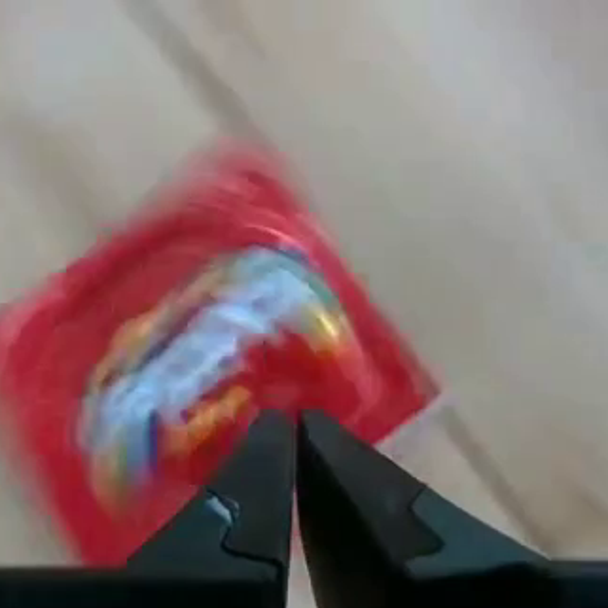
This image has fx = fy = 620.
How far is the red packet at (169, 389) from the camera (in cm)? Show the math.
True span ~ 8.8 cm
Opposite edges: (35, 488), (342, 263)
Span in pixels = sqrt((342 - 35)**2 + (488 - 263)**2) = 381 px
Depth = focal length * true span / span in pixels = 620 * 8.8 / 381 = 14.3 cm
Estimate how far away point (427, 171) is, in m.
0.134
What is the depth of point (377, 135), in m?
0.136
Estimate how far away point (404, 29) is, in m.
0.136
